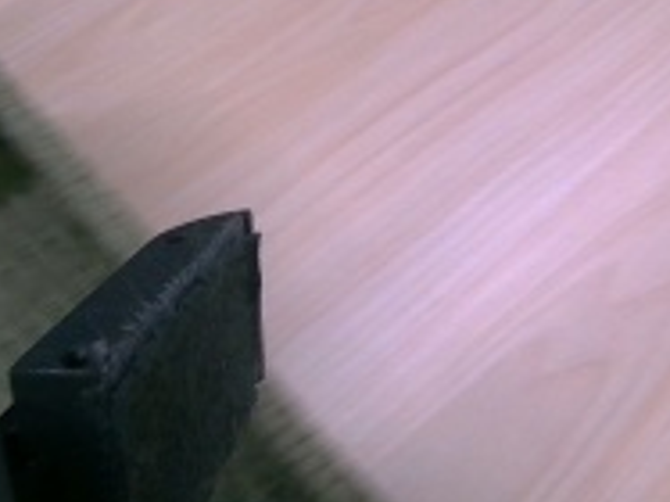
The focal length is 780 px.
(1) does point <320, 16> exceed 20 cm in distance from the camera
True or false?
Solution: True
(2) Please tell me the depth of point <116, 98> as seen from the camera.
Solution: 34.6 cm
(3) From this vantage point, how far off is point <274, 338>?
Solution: 28.0 cm
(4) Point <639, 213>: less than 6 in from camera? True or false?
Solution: False
